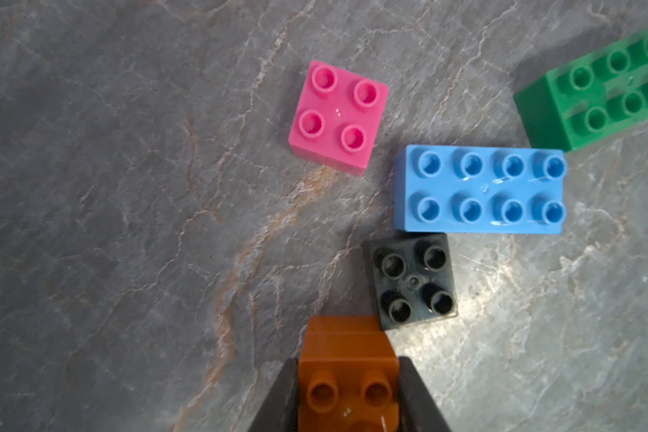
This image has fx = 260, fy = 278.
Q1. How far from the camera would you say the pink square near (341,102) is? [inches] Roughly is fine. Number only.
A1. 4

Q2. The black square near (409,264) or the orange square brick near (349,365), farther from camera?
A2. black square

Q3. Checking: how far is the light blue oblong lego brick near (464,189) from my camera right now? [inches] Roughly is fine. Number only.
A3. 4

